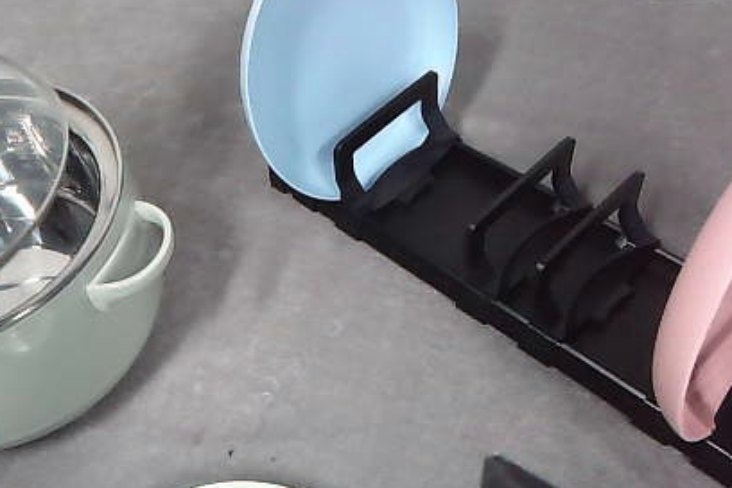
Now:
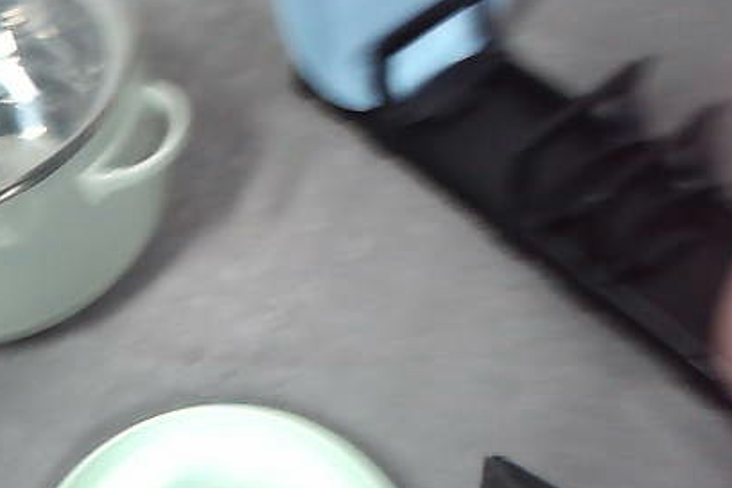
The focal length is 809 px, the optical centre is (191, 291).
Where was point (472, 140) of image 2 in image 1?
[431, 220]
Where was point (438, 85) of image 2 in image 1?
[398, 171]
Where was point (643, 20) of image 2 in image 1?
[576, 96]
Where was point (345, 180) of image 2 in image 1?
[321, 264]
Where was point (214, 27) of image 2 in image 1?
[193, 135]
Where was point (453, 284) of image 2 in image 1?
[425, 352]
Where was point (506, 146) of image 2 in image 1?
[462, 222]
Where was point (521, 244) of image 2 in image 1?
[482, 311]
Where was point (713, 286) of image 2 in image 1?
[657, 335]
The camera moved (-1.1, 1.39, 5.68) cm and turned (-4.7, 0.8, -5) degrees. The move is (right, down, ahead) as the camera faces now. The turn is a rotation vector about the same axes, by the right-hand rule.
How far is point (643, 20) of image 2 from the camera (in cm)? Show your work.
Same point in image 1: (576, 96)
Lens distortion: small
Without the rotation = (576, 96) rotated by (4.7, -0.8, 5) degrees = (589, 61)
Disparity in x = 589 - 643 = -54 px
Pixels from centre = 589 - 191 = 398 px
Depth = (focal length × move right - pixels from centre × move ahead) / disparity = (809 × (-1.1) - 398 × 5.68) / (-54) = (-889.9 - 2260.64) / (-54) = -3150.54 / (-54) = 58.3 cm
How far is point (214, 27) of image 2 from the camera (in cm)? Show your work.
Same point in image 1: (193, 135)
Lens distortion: small
Without the rotation = (193, 135) rotated by (4.7, -0.8, 5) degrees = (198, 65)
Disparity in y = 65 - 27 = 38 px
Pixels from centre = 65 - 291 = -226 px
Depth = (focal length × move down - pixels from centre × move ahead) / disparity = (809 × 1.39 - (-226) × 5.68) / 38 = (1124.51 - (-1283.68)) / 38 = 2408.19 / 38 = 63.4 cm
